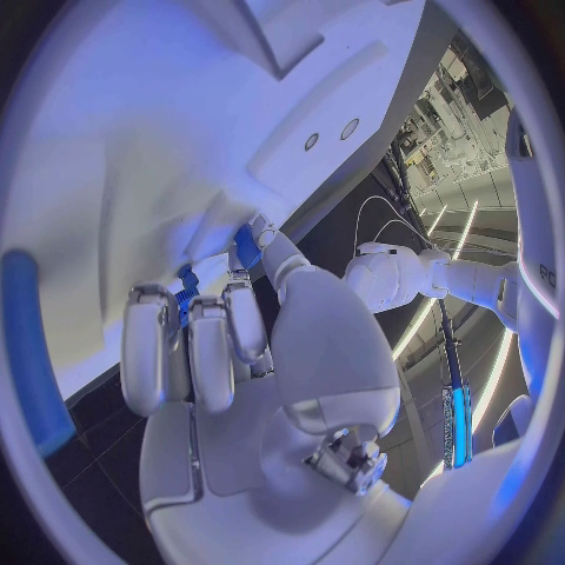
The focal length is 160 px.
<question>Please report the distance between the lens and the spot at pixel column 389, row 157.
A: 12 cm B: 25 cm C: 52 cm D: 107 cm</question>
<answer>C: 52 cm</answer>
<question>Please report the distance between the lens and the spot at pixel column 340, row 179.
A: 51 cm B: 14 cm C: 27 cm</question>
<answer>C: 27 cm</answer>
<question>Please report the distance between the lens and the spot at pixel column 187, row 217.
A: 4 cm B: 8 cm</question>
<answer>B: 8 cm</answer>
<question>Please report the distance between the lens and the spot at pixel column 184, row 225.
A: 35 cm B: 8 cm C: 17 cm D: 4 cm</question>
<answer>B: 8 cm</answer>
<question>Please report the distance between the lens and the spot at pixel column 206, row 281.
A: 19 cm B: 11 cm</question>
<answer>A: 19 cm</answer>
